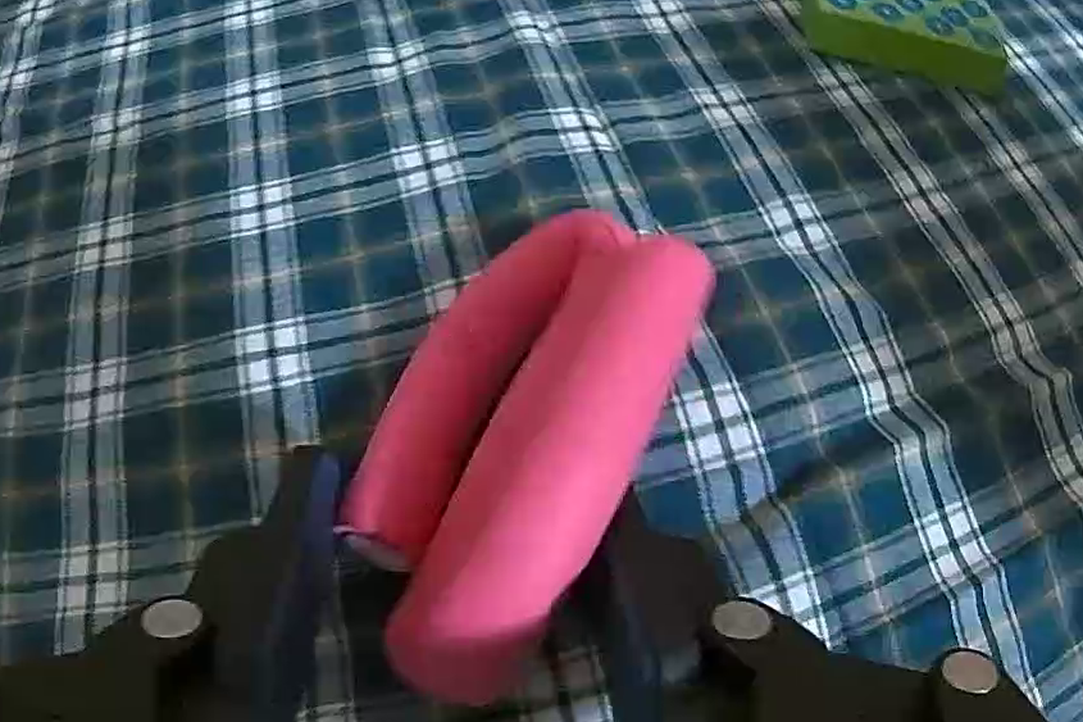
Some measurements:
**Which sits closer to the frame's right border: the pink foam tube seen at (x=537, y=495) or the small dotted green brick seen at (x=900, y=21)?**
the small dotted green brick

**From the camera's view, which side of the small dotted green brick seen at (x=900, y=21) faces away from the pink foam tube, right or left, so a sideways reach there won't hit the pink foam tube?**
right

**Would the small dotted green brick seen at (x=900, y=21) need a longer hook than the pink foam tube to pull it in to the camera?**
yes

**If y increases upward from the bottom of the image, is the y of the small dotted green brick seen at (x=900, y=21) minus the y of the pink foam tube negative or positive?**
positive

